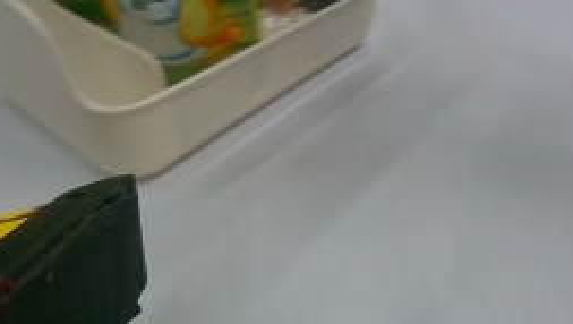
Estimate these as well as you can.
Tell me the distance between the camera and pixel column 281, row 66. 27.9 centimetres
How far away does pixel column 12, row 146 sit from the point where this was shot? 26.8 centimetres
From the camera's viewpoint, is pixel column 531, row 60 closer in than pixel column 125, row 125? Reply YES or NO. NO
What's the depth to pixel column 46, row 44? 19.0 centimetres
the depth at pixel column 300, row 282? 21.0 centimetres
